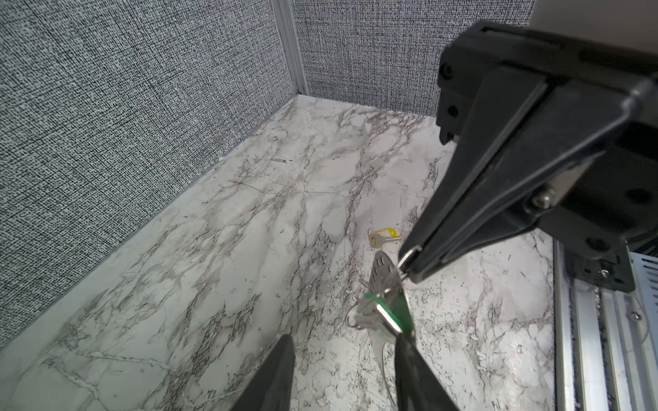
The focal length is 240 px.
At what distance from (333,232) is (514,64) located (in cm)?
35.6

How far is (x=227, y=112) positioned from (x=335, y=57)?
0.352m

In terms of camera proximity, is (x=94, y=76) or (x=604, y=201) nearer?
(x=604, y=201)

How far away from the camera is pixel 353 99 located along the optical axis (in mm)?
781

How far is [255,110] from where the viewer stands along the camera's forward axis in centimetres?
72.3

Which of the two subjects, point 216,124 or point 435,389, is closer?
point 435,389

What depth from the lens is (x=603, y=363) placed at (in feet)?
0.835

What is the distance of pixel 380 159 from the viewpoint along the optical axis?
0.533 m

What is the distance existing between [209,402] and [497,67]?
0.408 metres

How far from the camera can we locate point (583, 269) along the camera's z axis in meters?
0.308

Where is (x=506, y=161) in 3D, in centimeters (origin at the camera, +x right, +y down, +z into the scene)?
(6.1, -1.4, 7.8)

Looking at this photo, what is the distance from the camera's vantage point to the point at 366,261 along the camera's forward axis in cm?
37.9

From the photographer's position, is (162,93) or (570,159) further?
(162,93)

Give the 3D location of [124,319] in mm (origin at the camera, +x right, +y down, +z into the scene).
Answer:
(-320, 167, 383)

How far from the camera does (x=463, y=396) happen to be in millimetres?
254

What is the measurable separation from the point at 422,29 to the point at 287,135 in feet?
1.340

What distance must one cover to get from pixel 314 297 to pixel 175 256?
0.916ft

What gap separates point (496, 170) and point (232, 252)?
43.1 cm

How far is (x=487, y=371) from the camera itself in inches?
10.42

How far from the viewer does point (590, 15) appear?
82 millimetres

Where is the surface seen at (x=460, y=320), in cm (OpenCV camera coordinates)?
(17.8, 14.5, 30.3)

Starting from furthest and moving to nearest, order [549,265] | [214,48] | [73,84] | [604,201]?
1. [214,48]
2. [73,84]
3. [549,265]
4. [604,201]

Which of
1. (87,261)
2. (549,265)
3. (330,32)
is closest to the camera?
(549,265)
